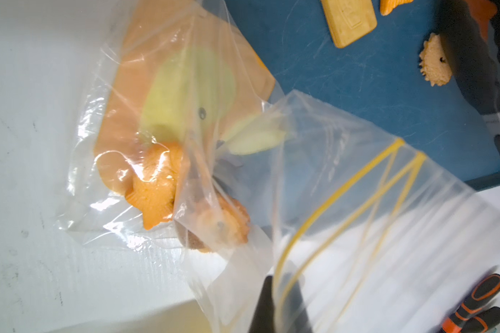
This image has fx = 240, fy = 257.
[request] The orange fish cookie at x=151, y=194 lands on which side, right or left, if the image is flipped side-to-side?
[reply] right
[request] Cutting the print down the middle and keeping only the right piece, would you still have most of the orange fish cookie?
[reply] no
